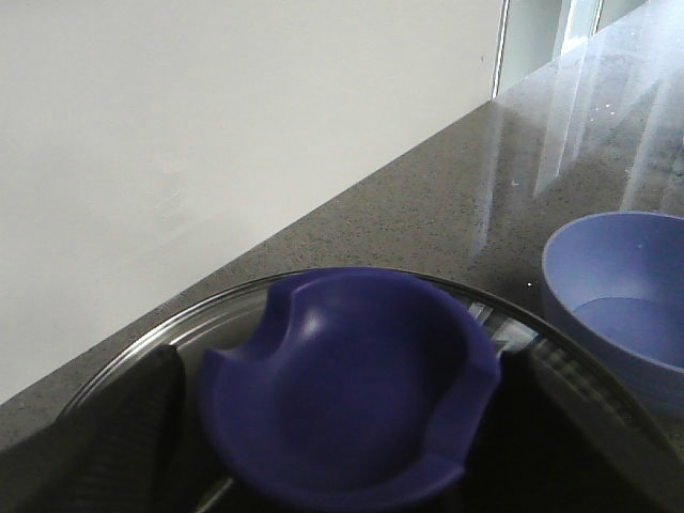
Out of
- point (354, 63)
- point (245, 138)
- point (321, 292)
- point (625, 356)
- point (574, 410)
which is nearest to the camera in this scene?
point (574, 410)

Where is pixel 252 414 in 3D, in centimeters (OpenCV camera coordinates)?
(-1.7, 3.4, 10.2)

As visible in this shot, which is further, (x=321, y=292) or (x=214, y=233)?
(x=214, y=233)

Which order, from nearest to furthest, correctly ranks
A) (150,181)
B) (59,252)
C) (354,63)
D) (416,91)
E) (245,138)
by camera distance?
(59,252)
(150,181)
(245,138)
(354,63)
(416,91)

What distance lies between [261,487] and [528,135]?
0.615 m

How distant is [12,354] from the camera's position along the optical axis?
338 mm

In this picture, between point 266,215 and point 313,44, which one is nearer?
point 313,44

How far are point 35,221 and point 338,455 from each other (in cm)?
28.5

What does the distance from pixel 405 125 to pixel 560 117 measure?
238 mm

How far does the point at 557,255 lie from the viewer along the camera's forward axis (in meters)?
0.354

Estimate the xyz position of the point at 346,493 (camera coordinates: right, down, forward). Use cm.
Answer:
(0.1, 4.2, 8.7)

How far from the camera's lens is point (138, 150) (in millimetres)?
343

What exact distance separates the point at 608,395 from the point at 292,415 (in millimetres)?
100

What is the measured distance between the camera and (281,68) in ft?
1.319

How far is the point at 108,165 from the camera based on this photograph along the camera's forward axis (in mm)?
332

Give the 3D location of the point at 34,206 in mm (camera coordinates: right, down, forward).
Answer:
(-179, -17, 309)

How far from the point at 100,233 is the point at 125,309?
0.227ft

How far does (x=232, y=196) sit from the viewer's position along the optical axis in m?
0.419

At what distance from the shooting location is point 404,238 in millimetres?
471

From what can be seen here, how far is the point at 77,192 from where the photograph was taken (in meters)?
0.325

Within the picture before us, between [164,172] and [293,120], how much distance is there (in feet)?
0.394

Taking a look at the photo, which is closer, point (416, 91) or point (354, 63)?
point (354, 63)

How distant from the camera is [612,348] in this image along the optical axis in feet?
0.938
